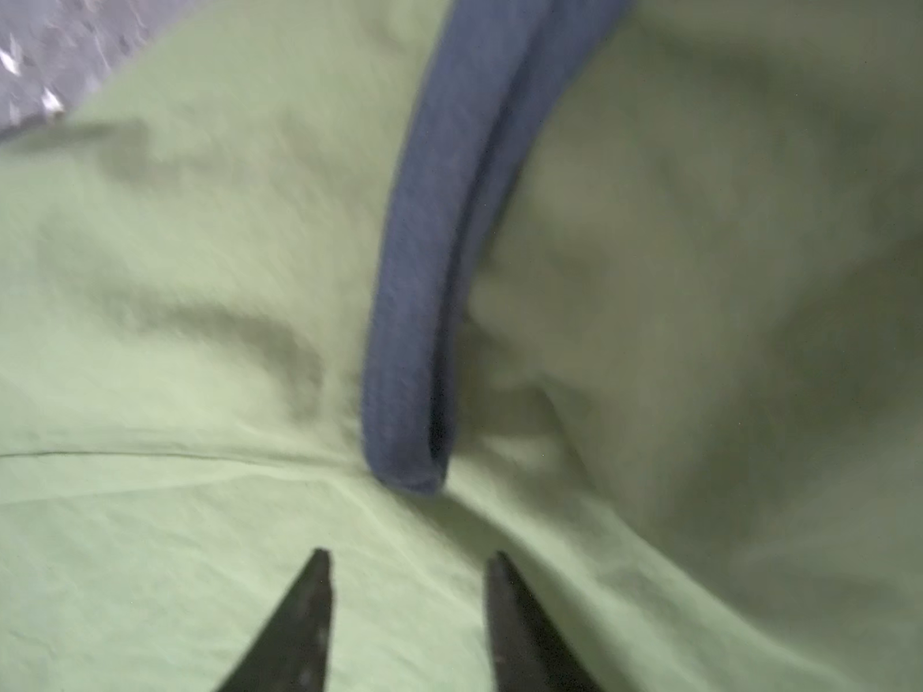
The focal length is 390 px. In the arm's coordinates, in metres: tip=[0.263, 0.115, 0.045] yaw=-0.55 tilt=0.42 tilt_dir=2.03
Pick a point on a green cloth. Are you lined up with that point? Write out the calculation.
Green cloth: pixel (720, 467)
Spot straight below the gripper: (444, 488)
Gap right in the picture ~ 0.070 m
Gap up in the picture ~ 0.021 m
Picture right, in the arm's axes = (cos(yaw), sin(yaw)) = (cos(-0.55), sin(-0.55)) = (0.853, -0.523)
Picture up, in the arm's axes = (-sin(yaw), cos(yaw)) = (0.523, 0.853)
Move = gap right * picture right + gap up * picture up = 0.070 * (0.853, -0.523) + 0.021 * (0.523, 0.853) = (0.071, -0.019) m
New position = tip + move = (0.263, 0.115) + (0.071, -0.019) = (0.334, 0.096) m
Length of the move = sqrt(0.071**2 + (-0.019)**2) = 0.073 m
Lined up (within 0.02 m)? 0.073 >= 0.02, so no
